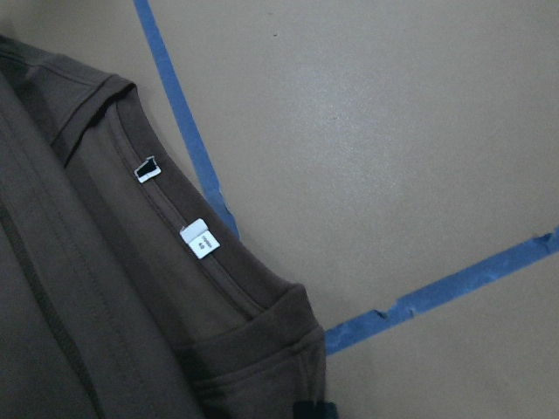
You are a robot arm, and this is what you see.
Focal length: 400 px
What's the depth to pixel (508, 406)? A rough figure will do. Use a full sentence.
Looking through the camera, pixel (508, 406) is about 0.16m away.
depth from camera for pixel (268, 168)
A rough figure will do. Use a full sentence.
The camera sees pixel (268, 168) at a depth of 0.22m.
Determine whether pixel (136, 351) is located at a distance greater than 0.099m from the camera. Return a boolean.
true
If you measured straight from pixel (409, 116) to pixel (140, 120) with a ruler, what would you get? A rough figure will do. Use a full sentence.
From pixel (409, 116) to pixel (140, 120) it is 0.16m.
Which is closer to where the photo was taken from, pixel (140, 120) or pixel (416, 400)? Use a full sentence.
Of pixel (140, 120) and pixel (416, 400), the one in front from the camera's view is pixel (416, 400).
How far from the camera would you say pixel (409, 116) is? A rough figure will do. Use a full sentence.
Pixel (409, 116) has a depth from the camera of 0.22m.
